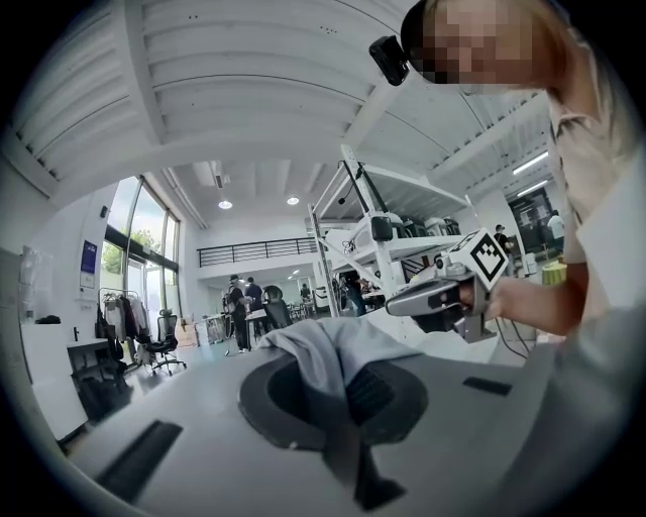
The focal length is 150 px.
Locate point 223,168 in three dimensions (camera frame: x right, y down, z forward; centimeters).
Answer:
(-326.3, -294.4, 393.1)

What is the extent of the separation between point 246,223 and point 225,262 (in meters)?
2.022

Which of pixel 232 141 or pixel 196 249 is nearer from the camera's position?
pixel 232 141

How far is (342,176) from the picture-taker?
822 mm

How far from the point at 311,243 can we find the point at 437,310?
24.700 ft

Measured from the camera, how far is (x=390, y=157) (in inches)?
71.58

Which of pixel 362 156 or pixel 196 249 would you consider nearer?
pixel 362 156

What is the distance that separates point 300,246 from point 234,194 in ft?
12.845

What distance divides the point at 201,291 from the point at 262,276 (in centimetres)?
287.2

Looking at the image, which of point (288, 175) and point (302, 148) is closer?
point (302, 148)

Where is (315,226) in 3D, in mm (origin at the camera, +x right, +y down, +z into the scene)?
(-76, -258, 1179)

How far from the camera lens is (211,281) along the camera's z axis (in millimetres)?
5979

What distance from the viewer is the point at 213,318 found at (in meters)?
4.195

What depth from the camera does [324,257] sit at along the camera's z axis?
45.17 inches

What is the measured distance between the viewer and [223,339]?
3.940m

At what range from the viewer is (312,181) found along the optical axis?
6.665 meters

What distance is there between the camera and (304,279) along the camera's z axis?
25.782ft

